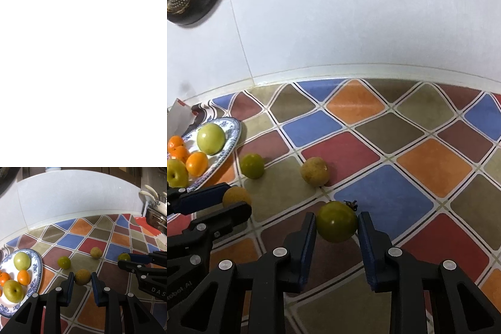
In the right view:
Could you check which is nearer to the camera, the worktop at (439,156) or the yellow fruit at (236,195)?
That's the yellow fruit.
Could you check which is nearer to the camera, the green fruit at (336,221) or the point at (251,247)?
That's the green fruit at (336,221).
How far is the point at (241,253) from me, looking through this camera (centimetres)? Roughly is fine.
Roughly 14 centimetres from the viewpoint.
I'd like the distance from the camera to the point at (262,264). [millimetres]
I'd say 67 millimetres.
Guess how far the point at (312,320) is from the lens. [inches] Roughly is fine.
Close to 4 inches.
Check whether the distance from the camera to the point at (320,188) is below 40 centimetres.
yes
